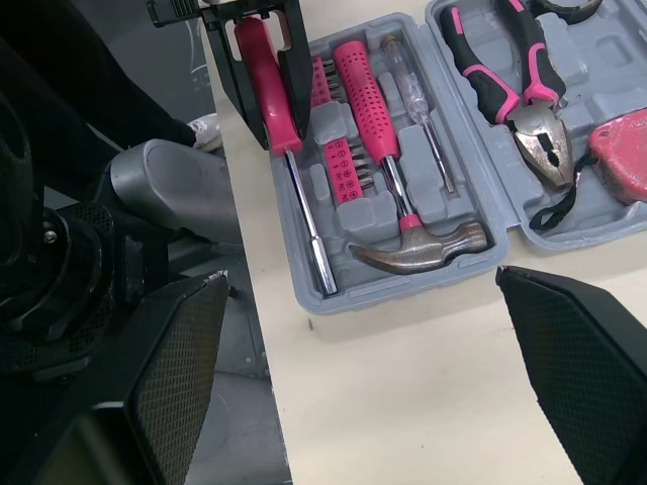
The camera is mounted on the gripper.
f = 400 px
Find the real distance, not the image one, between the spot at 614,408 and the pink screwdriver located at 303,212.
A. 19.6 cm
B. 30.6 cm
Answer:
A
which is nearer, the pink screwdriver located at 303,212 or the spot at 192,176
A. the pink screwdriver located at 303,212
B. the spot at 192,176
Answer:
A
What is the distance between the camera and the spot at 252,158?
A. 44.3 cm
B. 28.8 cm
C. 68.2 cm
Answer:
B
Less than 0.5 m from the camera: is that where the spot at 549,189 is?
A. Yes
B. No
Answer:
A
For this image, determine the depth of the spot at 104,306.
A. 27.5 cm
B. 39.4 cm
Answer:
A
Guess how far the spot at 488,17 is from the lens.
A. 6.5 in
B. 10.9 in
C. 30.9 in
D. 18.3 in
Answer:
B
